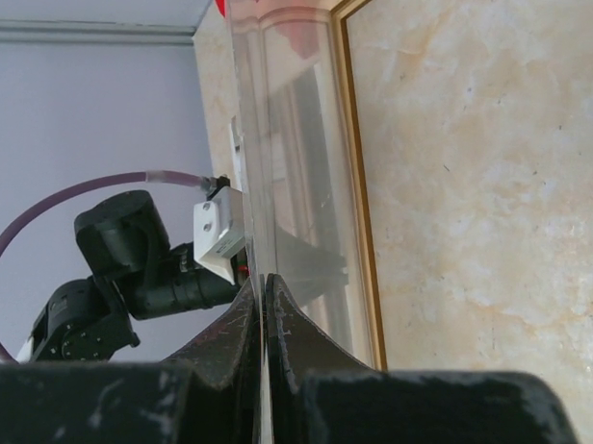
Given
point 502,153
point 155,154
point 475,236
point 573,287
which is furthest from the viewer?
point 155,154

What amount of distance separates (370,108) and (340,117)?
3.8cm

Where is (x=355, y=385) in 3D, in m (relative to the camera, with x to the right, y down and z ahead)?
(0.005, 0.013, 0.033)

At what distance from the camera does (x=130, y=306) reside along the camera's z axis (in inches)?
14.56

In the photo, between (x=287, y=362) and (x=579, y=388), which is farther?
(x=579, y=388)

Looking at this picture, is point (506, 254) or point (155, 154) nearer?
point (506, 254)

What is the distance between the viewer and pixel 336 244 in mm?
413

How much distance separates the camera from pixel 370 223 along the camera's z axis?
1.314ft

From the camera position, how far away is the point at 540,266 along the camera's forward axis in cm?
25.7

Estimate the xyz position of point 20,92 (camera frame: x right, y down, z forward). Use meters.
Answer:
(-0.497, -0.233, 0.722)

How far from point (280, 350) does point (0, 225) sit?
811mm

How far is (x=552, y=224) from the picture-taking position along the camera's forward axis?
24.7 centimetres

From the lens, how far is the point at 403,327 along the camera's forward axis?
1.246ft

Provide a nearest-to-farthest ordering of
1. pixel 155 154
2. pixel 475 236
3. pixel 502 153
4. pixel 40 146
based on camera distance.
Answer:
pixel 502 153 < pixel 475 236 < pixel 40 146 < pixel 155 154

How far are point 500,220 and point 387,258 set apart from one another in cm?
12.4

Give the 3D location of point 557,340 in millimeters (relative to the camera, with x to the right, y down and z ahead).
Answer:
(157, 71, 254)

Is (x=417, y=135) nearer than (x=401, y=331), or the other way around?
(x=417, y=135)

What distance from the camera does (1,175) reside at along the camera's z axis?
706 mm

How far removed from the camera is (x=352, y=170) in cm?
40.4

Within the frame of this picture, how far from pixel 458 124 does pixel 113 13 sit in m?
0.70

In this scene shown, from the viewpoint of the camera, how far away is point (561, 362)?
0.835 ft

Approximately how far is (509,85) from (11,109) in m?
0.80

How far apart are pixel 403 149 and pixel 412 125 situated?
0.84 inches
